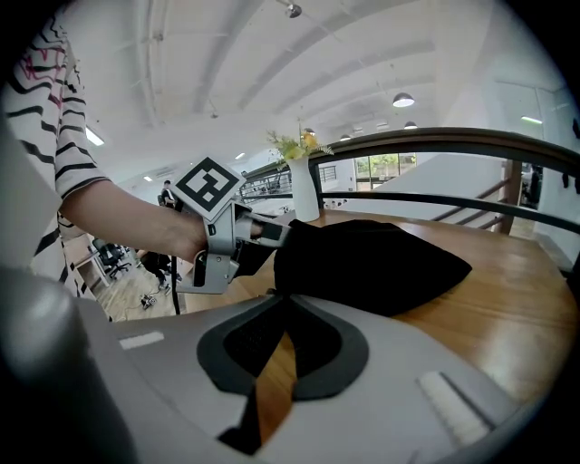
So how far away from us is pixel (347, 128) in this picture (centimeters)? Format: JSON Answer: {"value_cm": 424.5}
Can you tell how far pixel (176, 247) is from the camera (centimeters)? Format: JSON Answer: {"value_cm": 13.8}
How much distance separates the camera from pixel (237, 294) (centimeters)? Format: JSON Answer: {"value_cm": 26.2}
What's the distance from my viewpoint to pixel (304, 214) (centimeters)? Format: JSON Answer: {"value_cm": 51.9}
